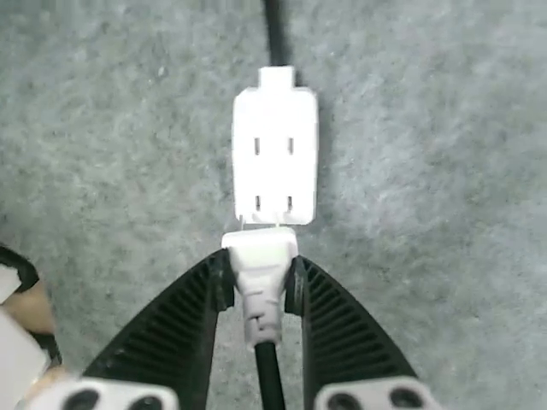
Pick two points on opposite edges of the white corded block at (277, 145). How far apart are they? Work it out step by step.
True span ≈ 3.0 cm
Opposite edges: (232, 145), (317, 145)
Apparent span = 317 - 232 = 85 px
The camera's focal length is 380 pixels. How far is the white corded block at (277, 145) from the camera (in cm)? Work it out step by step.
Distance from the camera = focal length × true span / apparent span = 380 × 3.0 / 85 = 13.4 cm
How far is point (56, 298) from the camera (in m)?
0.197
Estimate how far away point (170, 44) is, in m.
0.141
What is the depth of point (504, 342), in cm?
20.0
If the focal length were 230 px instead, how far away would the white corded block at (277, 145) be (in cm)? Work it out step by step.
Distance from the camera = focal length × true span / apparent span = 230 × 3.0 / 85 = 8.1 cm
